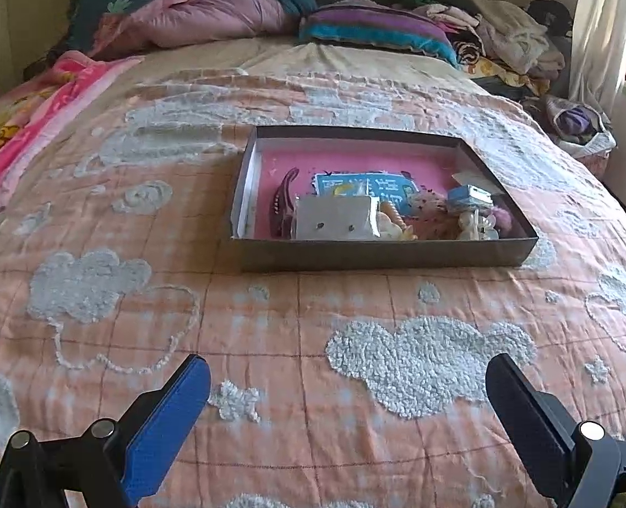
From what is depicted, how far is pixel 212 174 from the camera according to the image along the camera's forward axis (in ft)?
1.313

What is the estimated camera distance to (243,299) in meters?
0.271

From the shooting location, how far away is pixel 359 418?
21.0cm

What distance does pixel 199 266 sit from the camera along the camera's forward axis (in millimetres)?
294

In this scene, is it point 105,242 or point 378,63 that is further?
point 378,63

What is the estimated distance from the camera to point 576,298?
11.39 inches

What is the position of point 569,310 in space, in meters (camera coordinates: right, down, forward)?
(0.266, 0.058, 0.277)

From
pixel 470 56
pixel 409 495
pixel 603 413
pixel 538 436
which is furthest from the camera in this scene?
pixel 470 56

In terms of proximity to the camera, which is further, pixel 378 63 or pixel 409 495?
pixel 378 63

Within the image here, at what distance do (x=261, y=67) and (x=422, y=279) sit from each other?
0.749 metres

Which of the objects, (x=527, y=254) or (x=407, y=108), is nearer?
(x=527, y=254)

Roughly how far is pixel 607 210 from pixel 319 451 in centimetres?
59.2

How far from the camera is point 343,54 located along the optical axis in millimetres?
959

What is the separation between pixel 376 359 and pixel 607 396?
0.771 feet

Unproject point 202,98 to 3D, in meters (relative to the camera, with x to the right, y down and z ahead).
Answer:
(-0.217, -0.300, 0.584)

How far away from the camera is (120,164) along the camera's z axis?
0.421 m

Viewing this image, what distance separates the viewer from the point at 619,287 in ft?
1.006

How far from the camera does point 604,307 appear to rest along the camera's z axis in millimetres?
283

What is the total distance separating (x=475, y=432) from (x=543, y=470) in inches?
6.78

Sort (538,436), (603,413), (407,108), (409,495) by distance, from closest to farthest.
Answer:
(538,436), (409,495), (603,413), (407,108)

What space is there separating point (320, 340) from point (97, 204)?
12.50 inches

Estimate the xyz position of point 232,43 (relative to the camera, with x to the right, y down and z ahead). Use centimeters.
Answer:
(-32.0, -78.6, 107.2)

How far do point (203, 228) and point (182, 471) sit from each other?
22.6cm
